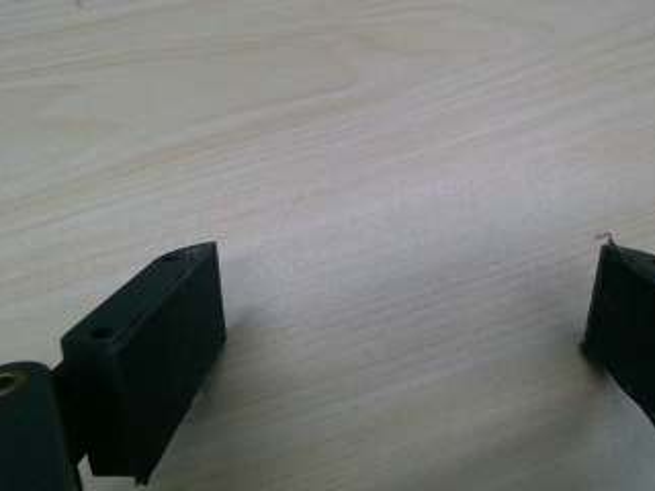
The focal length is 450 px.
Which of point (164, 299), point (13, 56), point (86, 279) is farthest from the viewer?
point (13, 56)

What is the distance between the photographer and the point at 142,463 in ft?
0.225

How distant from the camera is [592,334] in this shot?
0.306 ft

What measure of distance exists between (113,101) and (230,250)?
7.0cm

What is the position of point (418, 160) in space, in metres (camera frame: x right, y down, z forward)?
(0.026, -0.024, 0.125)

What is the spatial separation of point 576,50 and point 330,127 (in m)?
0.087

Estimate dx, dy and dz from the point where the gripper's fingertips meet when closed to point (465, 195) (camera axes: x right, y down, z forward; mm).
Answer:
(18, -21, 7)

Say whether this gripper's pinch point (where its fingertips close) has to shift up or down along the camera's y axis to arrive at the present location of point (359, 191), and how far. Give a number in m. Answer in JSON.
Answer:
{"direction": "up", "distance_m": 0.023}

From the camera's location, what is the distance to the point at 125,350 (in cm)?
6.4

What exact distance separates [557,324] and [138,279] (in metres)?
0.090

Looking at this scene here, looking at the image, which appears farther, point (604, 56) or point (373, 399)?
point (604, 56)

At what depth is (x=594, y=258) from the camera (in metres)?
0.107

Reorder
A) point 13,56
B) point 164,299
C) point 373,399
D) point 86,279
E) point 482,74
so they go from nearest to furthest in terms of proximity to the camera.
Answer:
point 164,299, point 373,399, point 86,279, point 482,74, point 13,56

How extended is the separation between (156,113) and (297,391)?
97mm

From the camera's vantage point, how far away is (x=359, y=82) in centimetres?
14.2

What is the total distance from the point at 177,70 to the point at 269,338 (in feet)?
0.323

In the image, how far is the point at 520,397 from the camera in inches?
3.69

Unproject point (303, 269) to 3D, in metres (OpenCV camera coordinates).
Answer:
(-0.006, 0.006, 0.114)

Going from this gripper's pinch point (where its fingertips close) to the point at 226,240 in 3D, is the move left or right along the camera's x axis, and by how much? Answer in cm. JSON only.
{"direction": "left", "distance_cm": 4.6}

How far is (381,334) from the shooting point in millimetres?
104

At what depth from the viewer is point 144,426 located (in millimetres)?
69

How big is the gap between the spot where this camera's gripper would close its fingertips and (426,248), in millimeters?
9

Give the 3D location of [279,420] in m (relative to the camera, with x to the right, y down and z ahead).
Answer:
(-0.010, 0.038, 0.098)

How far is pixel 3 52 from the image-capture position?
0.163m

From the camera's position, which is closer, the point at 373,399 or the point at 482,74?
the point at 373,399

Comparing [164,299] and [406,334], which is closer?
[164,299]

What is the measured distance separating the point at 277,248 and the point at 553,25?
0.404 feet
